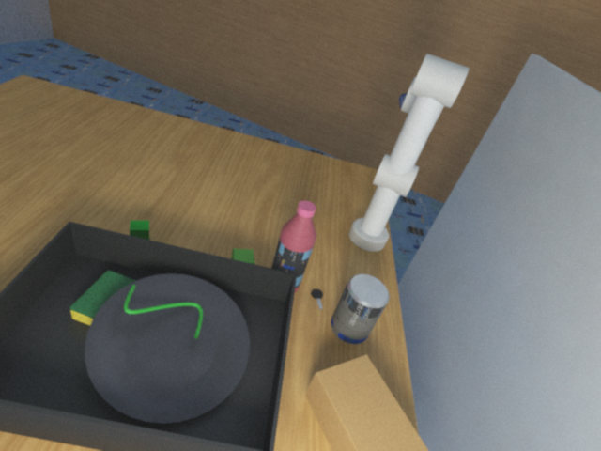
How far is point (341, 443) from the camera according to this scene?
0.50m

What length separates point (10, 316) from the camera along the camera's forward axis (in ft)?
1.77

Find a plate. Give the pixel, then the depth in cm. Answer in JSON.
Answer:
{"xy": [166, 349], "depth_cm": 56.6}

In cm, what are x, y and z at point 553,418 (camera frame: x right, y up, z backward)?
(43.4, -33.1, -64.9)

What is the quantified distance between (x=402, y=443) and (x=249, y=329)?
0.29 m

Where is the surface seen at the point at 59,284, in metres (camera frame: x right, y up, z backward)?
(-0.400, -0.097, -0.628)

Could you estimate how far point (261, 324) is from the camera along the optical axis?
0.66m

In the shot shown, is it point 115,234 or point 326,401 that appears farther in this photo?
point 115,234

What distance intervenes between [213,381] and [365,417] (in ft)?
0.73

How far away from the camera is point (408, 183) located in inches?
30.71

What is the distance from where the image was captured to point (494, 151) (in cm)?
106.5

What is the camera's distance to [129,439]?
438 millimetres

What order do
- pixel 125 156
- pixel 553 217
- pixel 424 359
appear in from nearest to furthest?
pixel 553 217
pixel 125 156
pixel 424 359

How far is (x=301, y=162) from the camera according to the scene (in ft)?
3.80

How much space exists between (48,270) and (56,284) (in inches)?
1.28

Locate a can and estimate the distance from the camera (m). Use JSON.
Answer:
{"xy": [359, 308], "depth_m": 0.618}

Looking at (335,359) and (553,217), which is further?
(553,217)

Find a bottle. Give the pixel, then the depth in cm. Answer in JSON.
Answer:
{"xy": [296, 242], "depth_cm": 64.7}

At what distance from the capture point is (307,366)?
621 mm

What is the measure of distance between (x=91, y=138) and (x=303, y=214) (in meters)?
0.69
